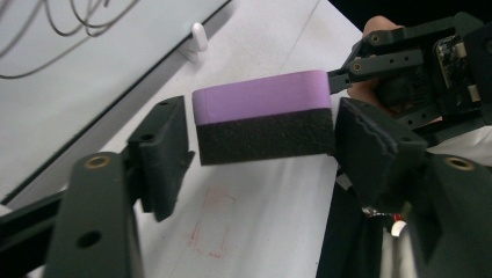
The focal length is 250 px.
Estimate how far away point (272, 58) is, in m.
0.290
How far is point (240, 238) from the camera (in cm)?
18.6
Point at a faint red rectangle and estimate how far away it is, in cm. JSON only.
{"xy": [210, 227], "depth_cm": 17.8}
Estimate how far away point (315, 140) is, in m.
0.100
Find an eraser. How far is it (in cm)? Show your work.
Pixel: (261, 123)
Edge pixels: (195, 123), (330, 111)
Size in the image = √((330 - 195)² + (123 - 111)²) = 136 px
True size ≈ 5.4 cm
Depth = focal length · true size / size in the image = 250 · 5.4 / 136 = 9.9 cm
